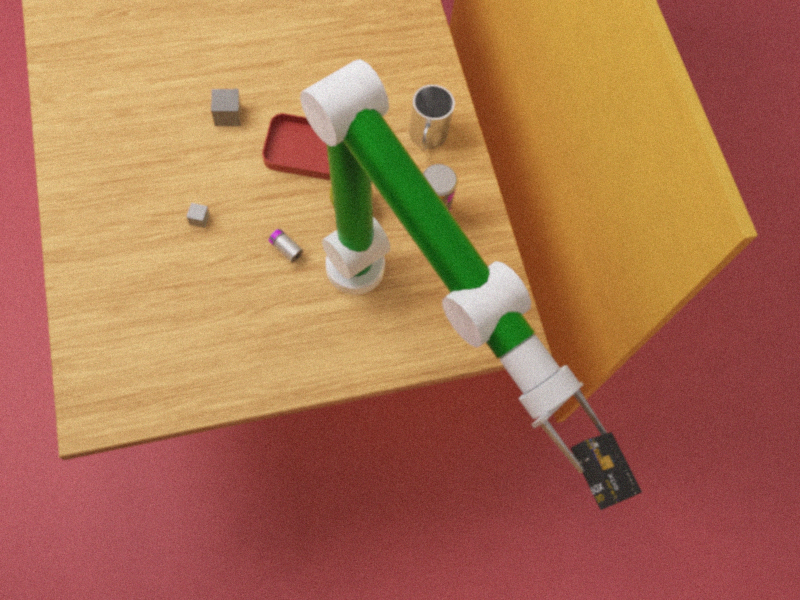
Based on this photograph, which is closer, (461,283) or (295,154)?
(461,283)

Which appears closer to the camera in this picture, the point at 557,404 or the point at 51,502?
the point at 557,404

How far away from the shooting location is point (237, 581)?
189.2 cm

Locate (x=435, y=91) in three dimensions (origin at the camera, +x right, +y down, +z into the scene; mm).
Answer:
(69, -408, 1615)

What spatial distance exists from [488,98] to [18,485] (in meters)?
1.49

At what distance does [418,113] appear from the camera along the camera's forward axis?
62.00 inches

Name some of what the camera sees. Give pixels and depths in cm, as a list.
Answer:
- battery (286, 245): 152.5 cm
- box (606, 470): 108.7 cm

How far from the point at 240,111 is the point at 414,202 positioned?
69.1 centimetres

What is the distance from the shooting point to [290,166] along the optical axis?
1.60m

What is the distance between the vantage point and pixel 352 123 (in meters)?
1.10

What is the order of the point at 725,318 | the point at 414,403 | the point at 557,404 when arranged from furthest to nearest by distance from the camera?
the point at 725,318, the point at 414,403, the point at 557,404

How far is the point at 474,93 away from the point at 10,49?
1.35 m

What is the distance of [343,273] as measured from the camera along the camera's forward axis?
57.59 inches

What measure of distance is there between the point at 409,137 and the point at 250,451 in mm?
863

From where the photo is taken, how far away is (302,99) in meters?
1.12

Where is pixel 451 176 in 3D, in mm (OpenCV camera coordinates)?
(94, -225, 1503)

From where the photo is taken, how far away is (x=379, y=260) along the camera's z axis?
5.002ft

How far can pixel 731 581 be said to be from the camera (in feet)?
6.47
